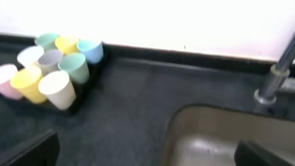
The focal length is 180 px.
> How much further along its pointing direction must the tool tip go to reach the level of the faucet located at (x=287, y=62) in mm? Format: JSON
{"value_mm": 280}
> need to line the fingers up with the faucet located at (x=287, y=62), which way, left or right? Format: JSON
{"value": "right"}
